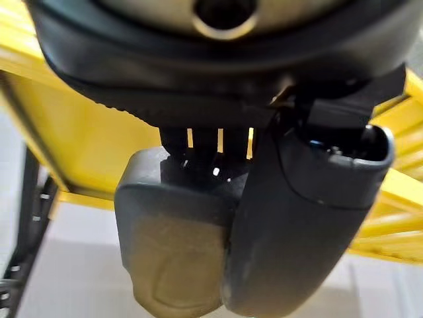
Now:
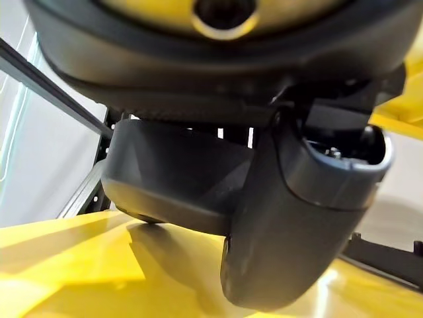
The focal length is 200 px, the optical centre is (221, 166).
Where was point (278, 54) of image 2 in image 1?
on the gripper
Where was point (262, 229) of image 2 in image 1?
moved
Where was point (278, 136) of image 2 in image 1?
on the gripper
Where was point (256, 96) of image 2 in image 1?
on the gripper
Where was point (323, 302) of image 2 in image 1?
out of view
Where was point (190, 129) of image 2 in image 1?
moved
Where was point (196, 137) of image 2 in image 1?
moved
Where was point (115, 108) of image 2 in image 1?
on the gripper
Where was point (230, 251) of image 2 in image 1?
on the gripper
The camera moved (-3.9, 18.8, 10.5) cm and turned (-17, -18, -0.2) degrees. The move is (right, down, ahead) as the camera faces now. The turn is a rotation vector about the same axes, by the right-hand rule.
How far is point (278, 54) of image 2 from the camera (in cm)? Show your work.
Match in image 1: it moves with the camera, so can't triangulate
Depth ~ 4.8 cm
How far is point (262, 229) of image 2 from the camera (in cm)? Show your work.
Match in image 1: it moved, so can't triangulate
Depth ~ 7.3 cm
